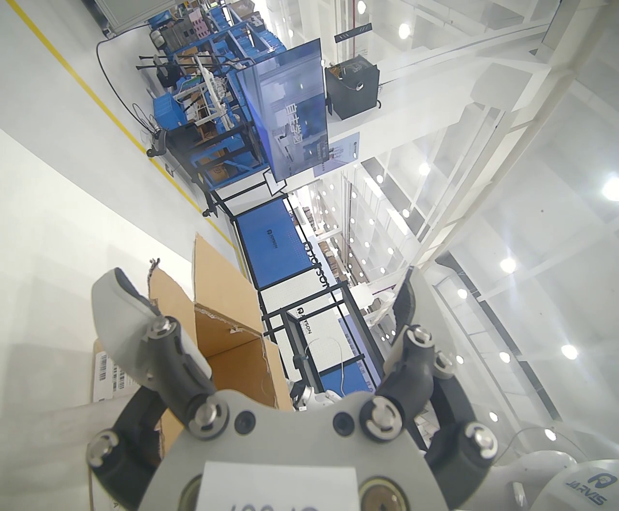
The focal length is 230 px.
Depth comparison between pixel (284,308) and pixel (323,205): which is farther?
Pixel (323,205).
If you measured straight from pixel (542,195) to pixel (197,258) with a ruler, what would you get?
Approx. 8.53 m.
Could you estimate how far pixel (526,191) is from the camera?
Approx. 5.78 m.
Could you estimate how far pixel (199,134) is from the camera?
Approx. 2.47 m.
